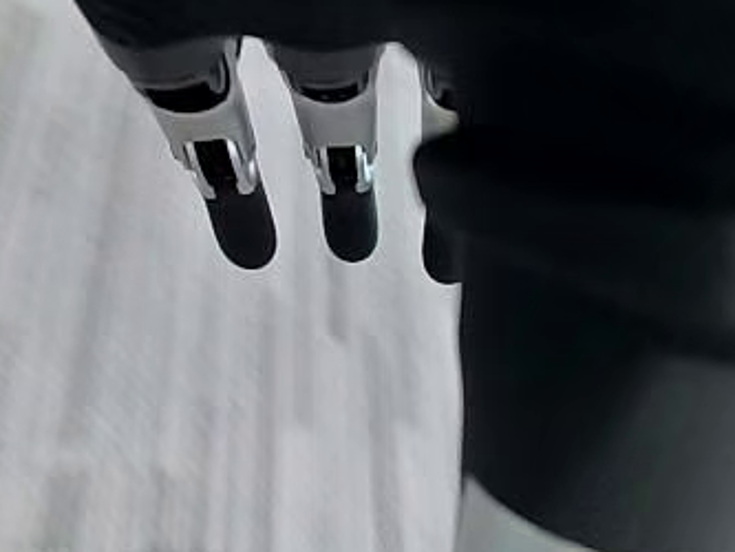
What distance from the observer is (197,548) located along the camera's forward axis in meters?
0.584

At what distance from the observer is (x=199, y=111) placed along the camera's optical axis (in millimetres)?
139

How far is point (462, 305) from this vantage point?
0.075 m

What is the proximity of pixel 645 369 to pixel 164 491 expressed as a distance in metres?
0.626

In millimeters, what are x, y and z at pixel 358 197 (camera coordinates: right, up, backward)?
(-3, 24, -225)

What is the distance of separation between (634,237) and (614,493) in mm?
25

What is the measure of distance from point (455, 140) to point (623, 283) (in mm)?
21

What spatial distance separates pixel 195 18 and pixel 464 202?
42mm

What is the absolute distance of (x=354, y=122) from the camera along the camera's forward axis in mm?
171

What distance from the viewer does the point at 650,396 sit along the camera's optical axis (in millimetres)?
59

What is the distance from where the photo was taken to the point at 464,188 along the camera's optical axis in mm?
65

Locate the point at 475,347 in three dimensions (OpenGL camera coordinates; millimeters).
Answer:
(12, -8, -73)

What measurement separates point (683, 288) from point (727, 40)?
0.058ft

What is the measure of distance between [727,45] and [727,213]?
12 mm

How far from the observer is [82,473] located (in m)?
0.611

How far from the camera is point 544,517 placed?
2.63 inches

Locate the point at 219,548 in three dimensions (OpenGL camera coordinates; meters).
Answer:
(-0.137, -0.250, -0.587)

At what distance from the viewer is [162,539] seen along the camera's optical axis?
585mm
